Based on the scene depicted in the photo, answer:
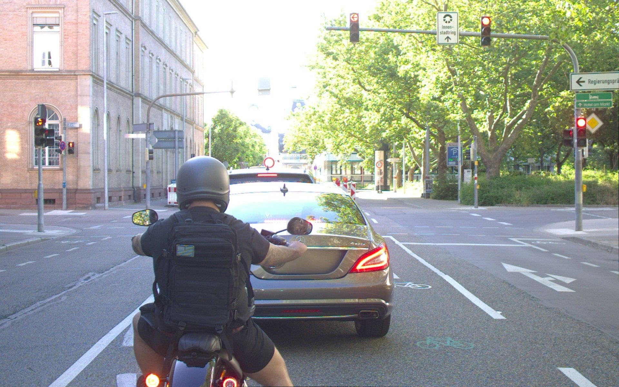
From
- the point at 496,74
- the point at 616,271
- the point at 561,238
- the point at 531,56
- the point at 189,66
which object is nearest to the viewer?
the point at 616,271

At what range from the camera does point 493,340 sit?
33.5 feet

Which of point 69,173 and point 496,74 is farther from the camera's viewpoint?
point 496,74

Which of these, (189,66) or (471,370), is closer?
(471,370)

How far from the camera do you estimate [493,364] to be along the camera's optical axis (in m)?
8.95

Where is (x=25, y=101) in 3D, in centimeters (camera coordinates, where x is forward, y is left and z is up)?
(4835, 1235, 384)

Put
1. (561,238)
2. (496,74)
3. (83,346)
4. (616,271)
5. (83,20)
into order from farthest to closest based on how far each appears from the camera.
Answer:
(496,74)
(83,20)
(561,238)
(616,271)
(83,346)

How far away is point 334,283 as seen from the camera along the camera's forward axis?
30.0 ft

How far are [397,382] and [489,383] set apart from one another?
69cm

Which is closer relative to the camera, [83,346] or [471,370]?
[471,370]

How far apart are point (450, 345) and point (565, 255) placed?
12.8 m

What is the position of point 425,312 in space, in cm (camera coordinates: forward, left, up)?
(1236, -132, -137)

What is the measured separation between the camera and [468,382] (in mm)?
8274

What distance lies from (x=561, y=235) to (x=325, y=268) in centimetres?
2124

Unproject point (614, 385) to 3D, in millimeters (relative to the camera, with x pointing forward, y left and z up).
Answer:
(8240, -2287, -1449)

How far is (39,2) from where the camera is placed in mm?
48264

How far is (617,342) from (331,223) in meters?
2.92

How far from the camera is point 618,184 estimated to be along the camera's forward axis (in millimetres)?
51944

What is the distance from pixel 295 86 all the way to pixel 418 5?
717cm

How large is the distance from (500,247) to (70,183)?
28678 mm

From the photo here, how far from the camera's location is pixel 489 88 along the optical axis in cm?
5785

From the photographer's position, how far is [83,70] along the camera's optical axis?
48207 mm

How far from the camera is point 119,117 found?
2115 inches
